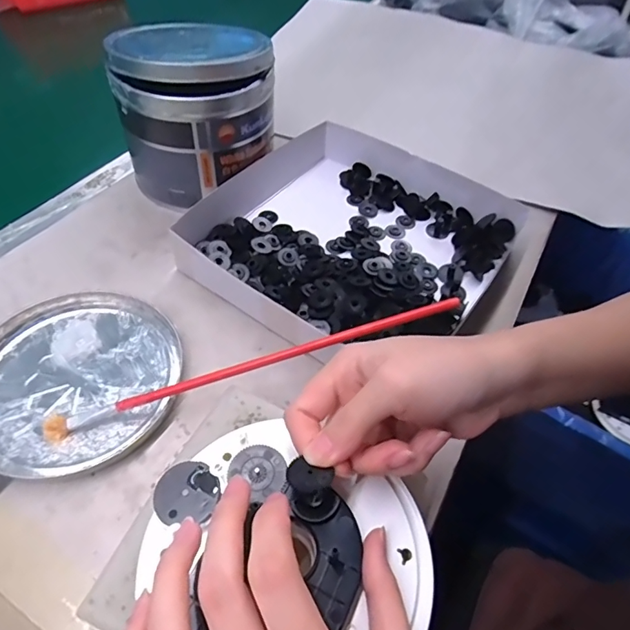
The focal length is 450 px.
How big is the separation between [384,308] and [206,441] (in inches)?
6.35

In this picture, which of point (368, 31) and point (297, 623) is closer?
point (297, 623)

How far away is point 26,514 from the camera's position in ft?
0.785

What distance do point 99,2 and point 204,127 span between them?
57.9 cm

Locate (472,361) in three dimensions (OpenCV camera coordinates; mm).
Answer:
(67, 20, 192)

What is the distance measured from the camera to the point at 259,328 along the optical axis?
1.070 feet

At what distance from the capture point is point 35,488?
0.247 metres

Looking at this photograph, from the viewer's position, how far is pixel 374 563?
185 mm

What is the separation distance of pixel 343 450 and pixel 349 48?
0.629 metres

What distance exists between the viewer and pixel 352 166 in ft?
1.438

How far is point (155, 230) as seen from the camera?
0.381 m

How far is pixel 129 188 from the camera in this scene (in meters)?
0.410

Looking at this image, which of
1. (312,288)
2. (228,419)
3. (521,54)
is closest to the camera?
(228,419)

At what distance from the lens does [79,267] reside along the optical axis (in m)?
0.347

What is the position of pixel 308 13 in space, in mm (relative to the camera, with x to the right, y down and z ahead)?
(-10, -439, 662)

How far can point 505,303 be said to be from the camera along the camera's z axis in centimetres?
36.2

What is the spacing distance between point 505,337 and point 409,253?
0.186 meters

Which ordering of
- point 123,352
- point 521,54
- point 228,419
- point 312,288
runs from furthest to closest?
point 521,54 → point 312,288 → point 123,352 → point 228,419

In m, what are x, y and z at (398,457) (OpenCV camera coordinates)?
(0.036, 0.061, 0.194)

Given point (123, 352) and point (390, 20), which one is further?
point (390, 20)

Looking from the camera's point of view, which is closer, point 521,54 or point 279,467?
point 279,467

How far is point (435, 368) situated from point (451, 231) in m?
0.239

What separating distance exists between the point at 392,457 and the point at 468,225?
268 millimetres
